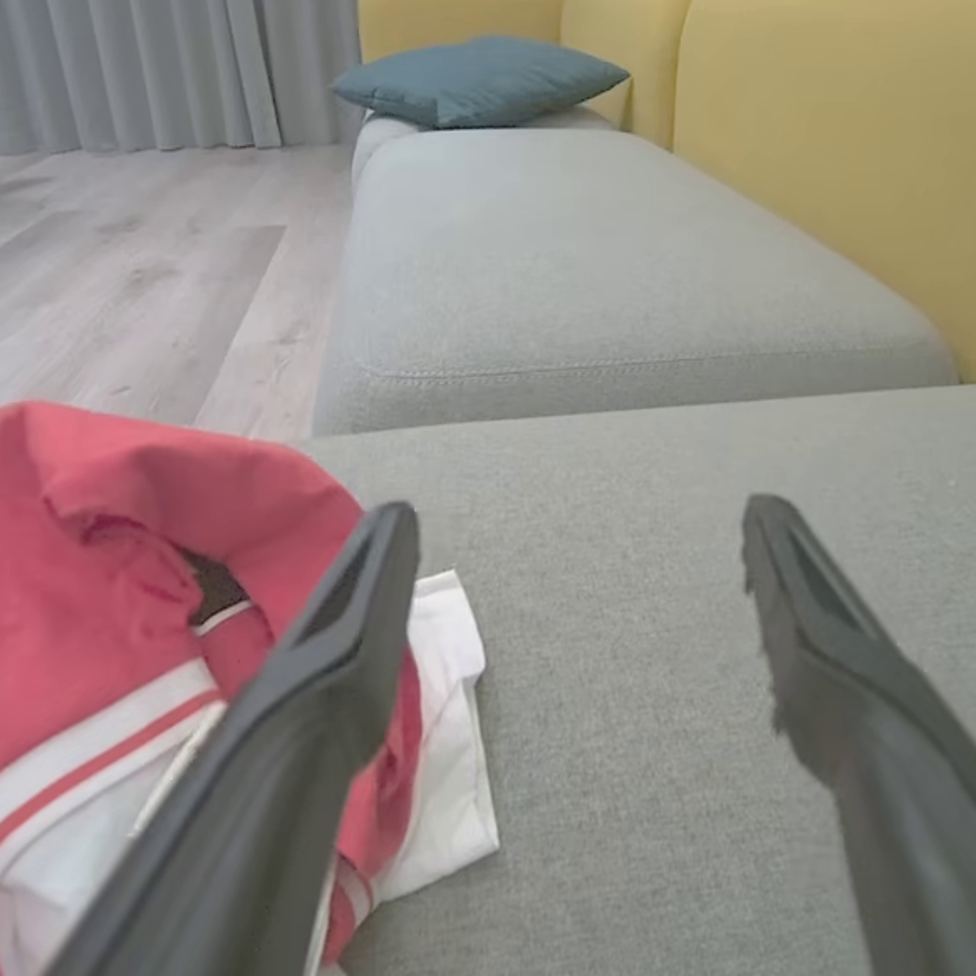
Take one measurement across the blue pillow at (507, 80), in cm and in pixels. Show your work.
True size ~ 63.3 cm
Edges: (334, 89), (627, 75)
Size in pixels = sqrt((627 - 334)**2 + (89 - 75)**2) = 293 px
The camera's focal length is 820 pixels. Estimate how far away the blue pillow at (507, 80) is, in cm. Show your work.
Depth = focal length * true size / size in pixels = 820 * 63.3 / 293 = 177.2 cm
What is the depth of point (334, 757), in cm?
7.6
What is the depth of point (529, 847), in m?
0.235
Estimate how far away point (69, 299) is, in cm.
174.7
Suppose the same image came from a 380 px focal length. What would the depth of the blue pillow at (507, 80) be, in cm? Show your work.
Depth = focal length * true size / size in pixels = 380 * 63.3 / 293 = 82.1 cm
